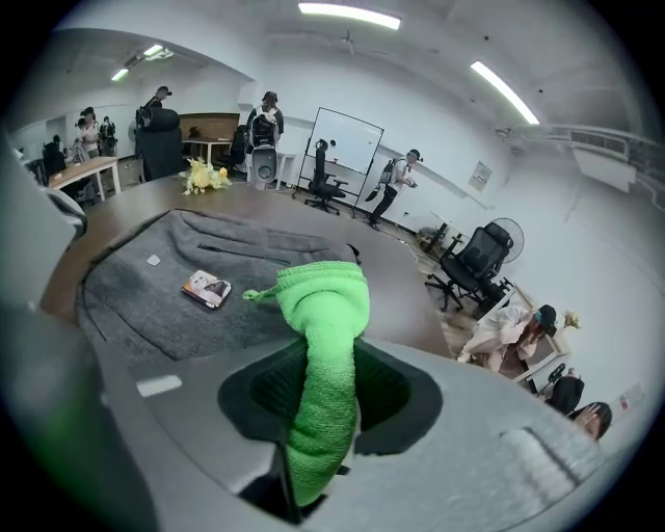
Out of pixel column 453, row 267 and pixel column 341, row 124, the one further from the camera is pixel column 341, row 124.
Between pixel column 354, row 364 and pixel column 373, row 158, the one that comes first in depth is pixel column 354, row 364.
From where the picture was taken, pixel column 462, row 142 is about 2.08 m away.
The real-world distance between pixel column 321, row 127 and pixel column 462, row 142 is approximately 2.70 m.
